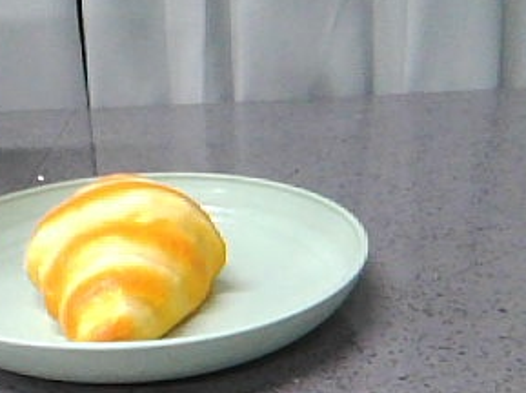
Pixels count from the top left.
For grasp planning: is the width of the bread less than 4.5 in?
Yes
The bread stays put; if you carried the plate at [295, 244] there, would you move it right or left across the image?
Left
